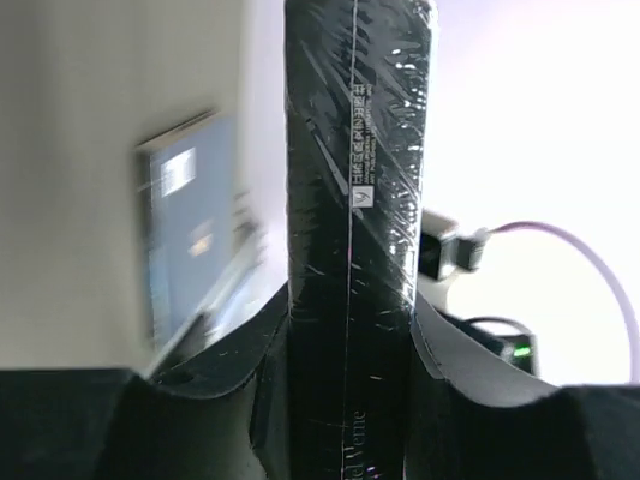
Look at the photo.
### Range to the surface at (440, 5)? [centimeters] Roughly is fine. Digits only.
57

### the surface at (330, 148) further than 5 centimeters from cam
Yes.

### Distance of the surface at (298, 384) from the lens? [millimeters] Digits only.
99

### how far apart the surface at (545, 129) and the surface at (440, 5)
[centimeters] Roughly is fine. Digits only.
22

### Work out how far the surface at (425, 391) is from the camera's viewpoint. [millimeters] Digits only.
71

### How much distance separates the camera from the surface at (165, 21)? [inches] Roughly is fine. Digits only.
16

